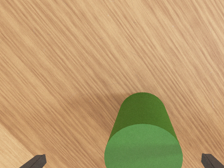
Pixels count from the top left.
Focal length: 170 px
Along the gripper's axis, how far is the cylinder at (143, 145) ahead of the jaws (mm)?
about 12 mm
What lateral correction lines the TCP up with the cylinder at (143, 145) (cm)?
1.4 cm to the right
